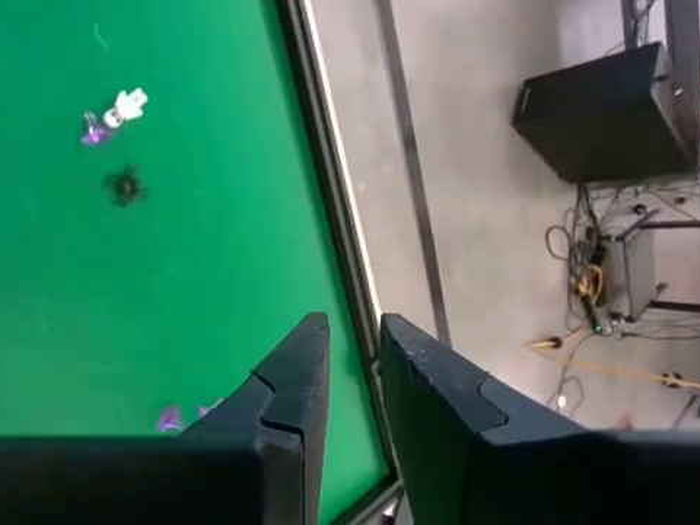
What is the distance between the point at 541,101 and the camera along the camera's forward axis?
2.121 meters

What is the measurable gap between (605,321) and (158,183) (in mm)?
2985

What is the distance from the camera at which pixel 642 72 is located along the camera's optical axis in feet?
5.995

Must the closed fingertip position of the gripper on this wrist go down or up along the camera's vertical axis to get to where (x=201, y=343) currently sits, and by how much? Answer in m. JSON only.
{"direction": "down", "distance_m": 0.049}

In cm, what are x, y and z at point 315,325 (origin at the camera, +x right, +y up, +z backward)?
(-0.7, -1.3, -9.7)

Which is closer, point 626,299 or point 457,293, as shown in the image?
point 457,293

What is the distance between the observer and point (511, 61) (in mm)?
2204

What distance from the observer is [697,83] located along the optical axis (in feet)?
7.478

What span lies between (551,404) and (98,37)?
2629mm

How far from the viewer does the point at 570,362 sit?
2612 mm

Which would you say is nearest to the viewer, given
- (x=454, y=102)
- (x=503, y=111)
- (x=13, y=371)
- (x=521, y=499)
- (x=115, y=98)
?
(x=521, y=499)

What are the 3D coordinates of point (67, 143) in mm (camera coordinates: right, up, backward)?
(-195, 82, -314)

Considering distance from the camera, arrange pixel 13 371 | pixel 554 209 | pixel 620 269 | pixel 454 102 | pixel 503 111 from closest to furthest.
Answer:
pixel 13 371 → pixel 454 102 → pixel 503 111 → pixel 554 209 → pixel 620 269

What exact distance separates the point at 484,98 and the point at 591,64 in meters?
0.431

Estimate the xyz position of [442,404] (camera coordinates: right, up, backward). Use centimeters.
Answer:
(1.3, -2.0, -6.9)

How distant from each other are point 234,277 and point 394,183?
1.366 metres

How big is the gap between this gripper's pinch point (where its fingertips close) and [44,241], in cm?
29.0

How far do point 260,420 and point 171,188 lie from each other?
13.31 inches

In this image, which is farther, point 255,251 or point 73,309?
point 255,251

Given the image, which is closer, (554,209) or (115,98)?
(115,98)

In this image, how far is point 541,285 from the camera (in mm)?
2404

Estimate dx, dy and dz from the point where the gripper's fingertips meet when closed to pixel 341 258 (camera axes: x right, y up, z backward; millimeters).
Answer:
(-12, 22, -364)

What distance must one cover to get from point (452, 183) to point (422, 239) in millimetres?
300

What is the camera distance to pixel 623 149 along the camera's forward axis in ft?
6.969

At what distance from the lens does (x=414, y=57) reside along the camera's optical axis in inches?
70.30

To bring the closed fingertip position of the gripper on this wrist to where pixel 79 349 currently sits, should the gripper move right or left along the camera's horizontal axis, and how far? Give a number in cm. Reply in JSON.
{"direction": "left", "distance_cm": 19.5}

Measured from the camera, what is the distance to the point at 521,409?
66mm
